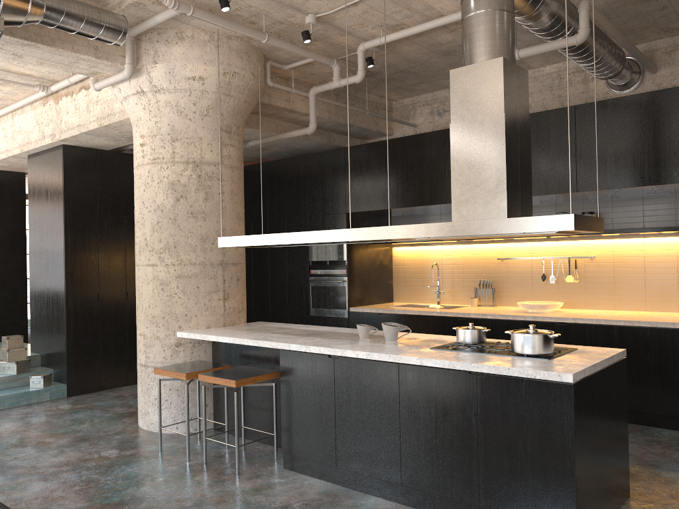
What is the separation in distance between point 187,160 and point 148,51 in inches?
39.5

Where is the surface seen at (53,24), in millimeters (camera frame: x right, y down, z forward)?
(-2055, -1655, 4224)

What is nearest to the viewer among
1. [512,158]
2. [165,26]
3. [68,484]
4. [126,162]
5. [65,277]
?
[512,158]

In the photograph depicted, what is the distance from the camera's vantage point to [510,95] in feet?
12.0

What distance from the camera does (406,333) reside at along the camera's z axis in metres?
4.81

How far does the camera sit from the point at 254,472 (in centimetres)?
437

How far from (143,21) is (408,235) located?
299cm

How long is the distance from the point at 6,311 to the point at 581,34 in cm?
848

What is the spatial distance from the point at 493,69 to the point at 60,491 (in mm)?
4032

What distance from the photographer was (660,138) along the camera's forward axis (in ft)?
17.1

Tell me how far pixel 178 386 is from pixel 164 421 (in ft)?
1.16

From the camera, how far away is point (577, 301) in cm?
669

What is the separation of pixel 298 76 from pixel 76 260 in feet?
11.3

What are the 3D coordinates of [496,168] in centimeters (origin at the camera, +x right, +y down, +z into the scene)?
(96, -53, 361)

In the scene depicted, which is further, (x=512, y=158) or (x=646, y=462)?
(x=646, y=462)

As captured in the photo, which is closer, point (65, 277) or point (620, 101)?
point (620, 101)

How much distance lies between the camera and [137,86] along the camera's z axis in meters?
5.38

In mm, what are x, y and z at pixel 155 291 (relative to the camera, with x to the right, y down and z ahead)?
(-1713, 343, 5474)

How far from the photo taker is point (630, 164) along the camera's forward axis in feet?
17.7

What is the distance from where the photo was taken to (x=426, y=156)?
6795mm

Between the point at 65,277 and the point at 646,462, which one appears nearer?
the point at 646,462

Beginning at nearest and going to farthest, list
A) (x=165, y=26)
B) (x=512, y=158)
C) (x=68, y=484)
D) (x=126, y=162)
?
(x=512, y=158)
(x=68, y=484)
(x=165, y=26)
(x=126, y=162)

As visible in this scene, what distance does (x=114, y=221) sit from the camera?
24.6ft
